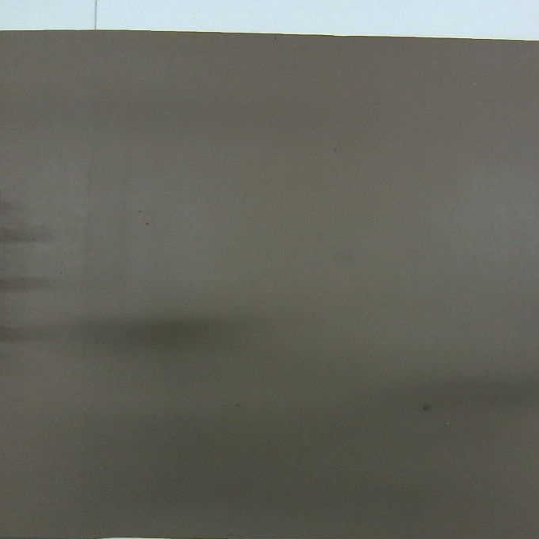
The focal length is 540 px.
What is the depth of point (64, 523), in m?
0.810
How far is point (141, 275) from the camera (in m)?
0.851
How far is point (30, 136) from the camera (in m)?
0.875
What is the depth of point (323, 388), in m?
0.842
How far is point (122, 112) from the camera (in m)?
0.876
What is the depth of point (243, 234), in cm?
85.8
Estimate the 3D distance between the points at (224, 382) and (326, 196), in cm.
33.4
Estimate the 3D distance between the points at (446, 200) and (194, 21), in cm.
50.3
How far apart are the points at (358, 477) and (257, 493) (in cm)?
15.5
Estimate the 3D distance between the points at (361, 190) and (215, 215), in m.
0.236
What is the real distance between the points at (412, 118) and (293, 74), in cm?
20.6
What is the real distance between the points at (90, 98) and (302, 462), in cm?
67.1
